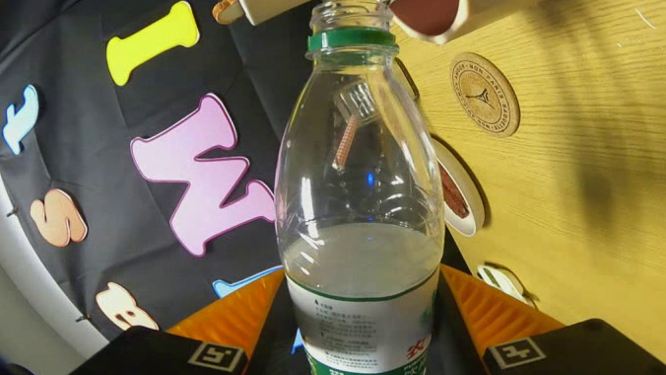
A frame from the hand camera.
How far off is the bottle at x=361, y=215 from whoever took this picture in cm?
The bottle at x=361, y=215 has a depth from the camera of 10 cm.
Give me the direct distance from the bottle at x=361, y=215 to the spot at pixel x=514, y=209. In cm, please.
The 3D distance between the bottle at x=361, y=215 and the spot at pixel x=514, y=209 comes to 38 cm.
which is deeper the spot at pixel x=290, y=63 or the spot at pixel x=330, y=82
Of the spot at pixel x=290, y=63 and the spot at pixel x=330, y=82, the one sitting further away is the spot at pixel x=290, y=63.
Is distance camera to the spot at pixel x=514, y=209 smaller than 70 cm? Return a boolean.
true
